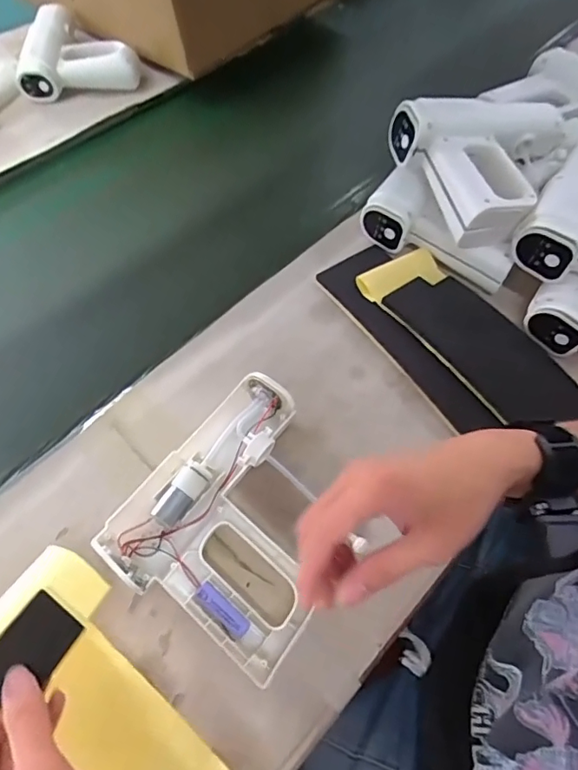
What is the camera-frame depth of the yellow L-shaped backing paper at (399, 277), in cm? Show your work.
Edges: (361, 294), (436, 262)
Actual size across the view: about 9.3 cm
Apparent size = sqrt((436 - 361)^2 + (294 - 262)^2) = 82 px
Focal length: about 510 px
Depth = focal length * actual size / apparent size = 510 * 9.3 / 82 = 57.8 cm
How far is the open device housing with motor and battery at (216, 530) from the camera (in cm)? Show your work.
Edges: (290, 394), (136, 592)
Actual size across the view: about 22.0 cm
Apparent size = sqrt((290 - 136)^2 + (592 - 394)^2) = 251 px
Depth = focal length * actual size / apparent size = 510 * 22.0 / 251 = 44.7 cm
